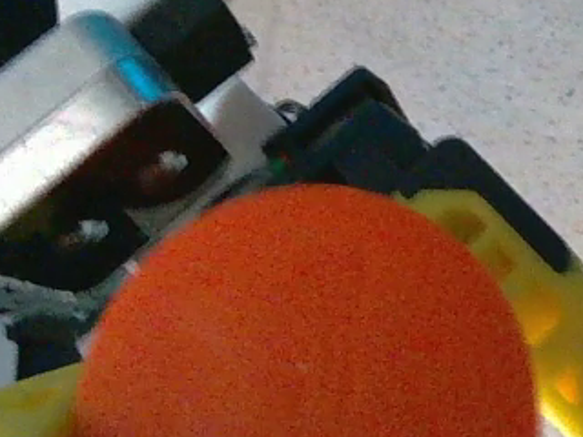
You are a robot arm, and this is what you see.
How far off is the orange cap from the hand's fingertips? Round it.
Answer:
Around 3 cm to the orange cap.
